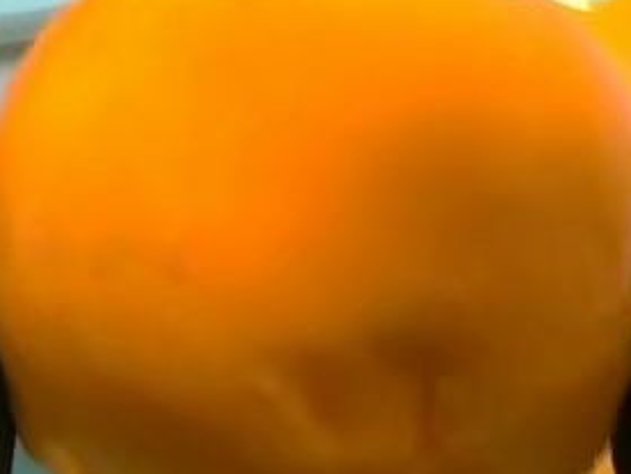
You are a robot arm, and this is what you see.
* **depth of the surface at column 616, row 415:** 3 in
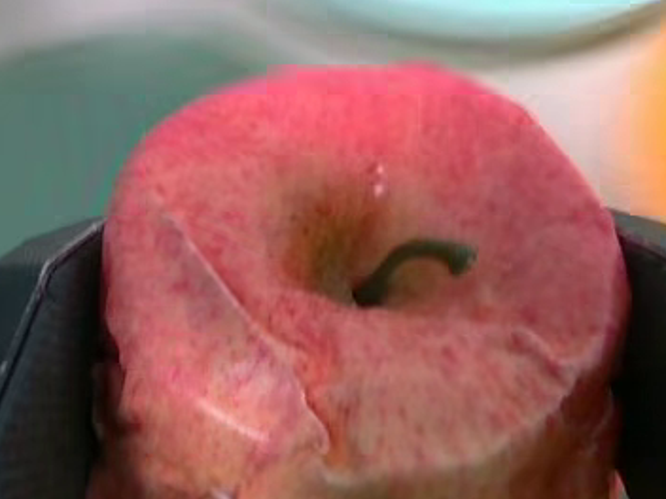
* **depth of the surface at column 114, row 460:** 3 in
